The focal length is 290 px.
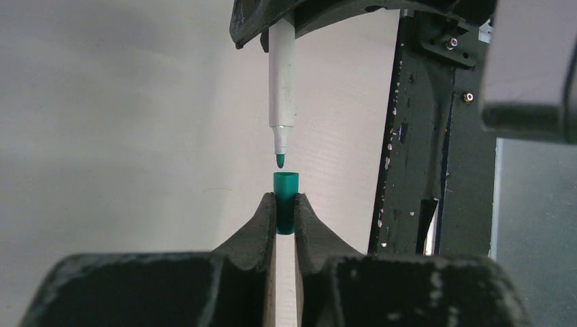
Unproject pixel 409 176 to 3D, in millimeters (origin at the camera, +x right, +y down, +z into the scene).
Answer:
(105, 10, 257)

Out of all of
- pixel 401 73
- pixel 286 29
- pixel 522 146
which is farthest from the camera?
pixel 522 146

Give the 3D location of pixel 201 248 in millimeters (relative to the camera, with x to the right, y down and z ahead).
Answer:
(-62, 58, 204)

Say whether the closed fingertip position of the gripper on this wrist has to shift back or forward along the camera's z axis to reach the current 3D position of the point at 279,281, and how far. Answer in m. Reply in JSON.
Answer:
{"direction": "back", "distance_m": 0.078}

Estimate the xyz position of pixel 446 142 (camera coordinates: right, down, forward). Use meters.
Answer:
(0.146, -0.021, 0.272)

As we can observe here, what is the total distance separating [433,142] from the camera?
0.882 ft

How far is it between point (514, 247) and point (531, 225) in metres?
0.03

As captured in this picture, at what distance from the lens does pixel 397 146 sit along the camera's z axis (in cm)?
25.8

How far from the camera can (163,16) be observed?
216 millimetres

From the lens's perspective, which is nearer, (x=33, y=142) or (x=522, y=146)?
(x=33, y=142)

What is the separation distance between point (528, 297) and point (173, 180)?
1.105 ft

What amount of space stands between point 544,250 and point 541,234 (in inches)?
0.63

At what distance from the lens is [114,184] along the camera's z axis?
193mm

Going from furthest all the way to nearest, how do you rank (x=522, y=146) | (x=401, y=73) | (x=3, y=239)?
1. (x=522, y=146)
2. (x=401, y=73)
3. (x=3, y=239)

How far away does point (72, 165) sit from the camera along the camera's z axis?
18.8 centimetres

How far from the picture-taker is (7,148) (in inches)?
7.05

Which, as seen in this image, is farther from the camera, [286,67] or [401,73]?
[401,73]

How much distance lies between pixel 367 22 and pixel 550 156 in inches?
9.55

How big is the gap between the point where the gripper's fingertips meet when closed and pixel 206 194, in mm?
83

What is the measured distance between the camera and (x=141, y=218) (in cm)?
19.6

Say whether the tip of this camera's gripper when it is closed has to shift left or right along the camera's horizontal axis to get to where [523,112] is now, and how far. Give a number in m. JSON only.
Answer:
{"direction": "right", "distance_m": 0.034}

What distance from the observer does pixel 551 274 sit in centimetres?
28.7

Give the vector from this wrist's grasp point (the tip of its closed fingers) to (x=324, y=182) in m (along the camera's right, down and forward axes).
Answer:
(0.029, -0.004, 0.087)

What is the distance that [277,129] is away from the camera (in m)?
0.14

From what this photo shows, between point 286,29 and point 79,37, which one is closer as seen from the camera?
point 286,29

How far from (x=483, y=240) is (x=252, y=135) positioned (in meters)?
0.23

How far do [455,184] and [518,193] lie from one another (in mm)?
78
